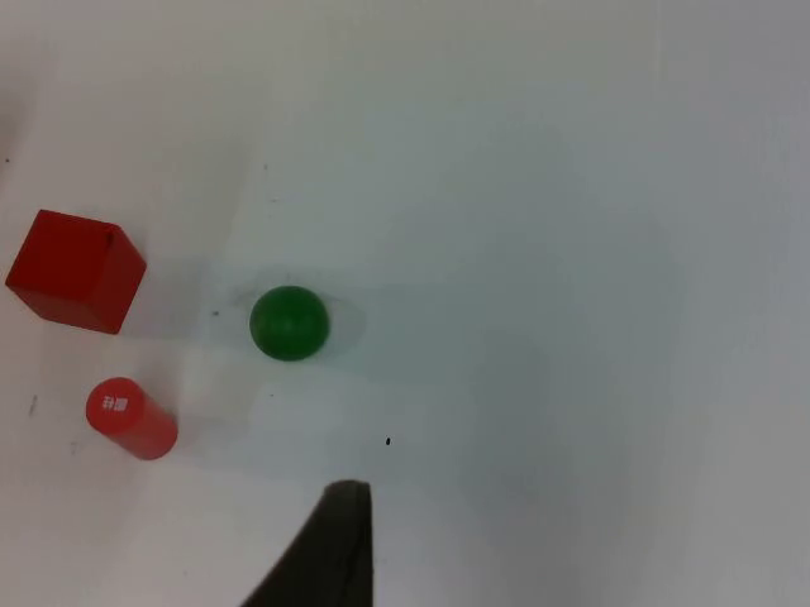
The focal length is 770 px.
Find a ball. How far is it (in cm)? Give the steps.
Position in the image: (291, 323)
Opposite edges: (249, 323), (329, 323)
Size in the image = 329 - 249 = 80 px
Physical size ≈ 4.4 cm
Depth = focal length × physical size / size in the image = 770 × 4.4 / 80 = 42.4 cm
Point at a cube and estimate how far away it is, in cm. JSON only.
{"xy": [77, 269], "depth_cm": 42.2}
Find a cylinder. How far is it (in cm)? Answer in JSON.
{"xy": [130, 417], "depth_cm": 37.7}
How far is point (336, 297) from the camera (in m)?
0.468
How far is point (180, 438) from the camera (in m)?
0.434
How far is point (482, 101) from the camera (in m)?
0.527
